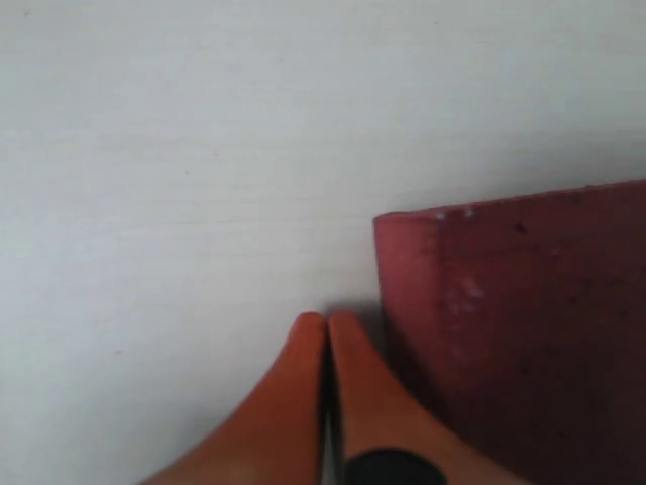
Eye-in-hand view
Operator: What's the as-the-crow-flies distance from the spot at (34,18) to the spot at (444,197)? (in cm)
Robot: 11.6 cm
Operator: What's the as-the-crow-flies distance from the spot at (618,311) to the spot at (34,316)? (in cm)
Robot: 12.9 cm
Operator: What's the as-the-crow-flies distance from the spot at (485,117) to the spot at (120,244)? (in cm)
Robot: 10.3 cm
